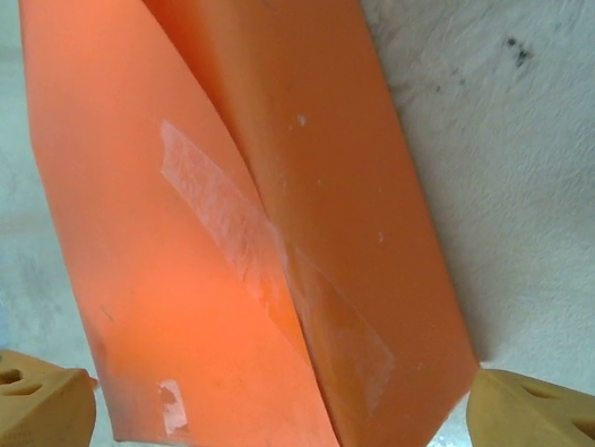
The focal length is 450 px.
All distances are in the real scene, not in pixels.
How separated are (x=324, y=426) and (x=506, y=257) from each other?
79mm

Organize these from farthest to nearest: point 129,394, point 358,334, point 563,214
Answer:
point 129,394, point 563,214, point 358,334

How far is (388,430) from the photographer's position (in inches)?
4.03

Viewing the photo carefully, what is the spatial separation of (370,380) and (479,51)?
0.334 ft

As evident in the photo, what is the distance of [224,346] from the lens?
0.412ft

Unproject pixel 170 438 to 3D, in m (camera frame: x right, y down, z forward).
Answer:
(-0.047, 0.079, 0.161)

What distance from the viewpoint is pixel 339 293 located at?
103mm

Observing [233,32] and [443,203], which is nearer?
[233,32]

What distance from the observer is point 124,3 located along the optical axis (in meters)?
0.127

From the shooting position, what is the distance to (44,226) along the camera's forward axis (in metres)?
0.449

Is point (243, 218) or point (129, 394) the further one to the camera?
point (129, 394)

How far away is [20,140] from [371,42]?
454 millimetres

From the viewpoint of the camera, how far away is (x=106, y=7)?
0.134 meters

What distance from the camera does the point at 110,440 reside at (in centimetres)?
40.6

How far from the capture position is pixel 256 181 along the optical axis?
0.105 meters

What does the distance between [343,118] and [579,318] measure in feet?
0.288

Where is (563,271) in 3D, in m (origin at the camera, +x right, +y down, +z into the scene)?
(0.076, 0.014, 0.130)

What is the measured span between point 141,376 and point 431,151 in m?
0.135

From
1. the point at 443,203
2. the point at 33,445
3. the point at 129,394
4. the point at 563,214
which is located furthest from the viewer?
the point at 129,394

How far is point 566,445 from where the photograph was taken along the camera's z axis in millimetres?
65

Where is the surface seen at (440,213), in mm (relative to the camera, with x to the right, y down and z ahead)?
(48, -3, 153)

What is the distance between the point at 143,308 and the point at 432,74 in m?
0.127

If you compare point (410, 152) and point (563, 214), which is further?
point (410, 152)
